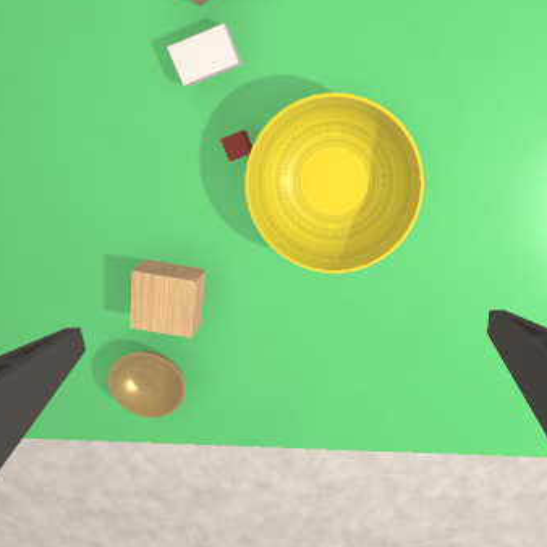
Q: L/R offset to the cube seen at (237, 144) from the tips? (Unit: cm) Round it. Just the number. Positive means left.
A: +6
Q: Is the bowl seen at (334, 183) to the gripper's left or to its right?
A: right
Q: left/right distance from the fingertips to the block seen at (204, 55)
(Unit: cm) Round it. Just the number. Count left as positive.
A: +9
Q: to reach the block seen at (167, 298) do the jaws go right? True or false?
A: false
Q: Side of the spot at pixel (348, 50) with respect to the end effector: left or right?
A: right
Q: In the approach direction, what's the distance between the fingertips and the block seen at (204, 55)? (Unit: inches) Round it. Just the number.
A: 13
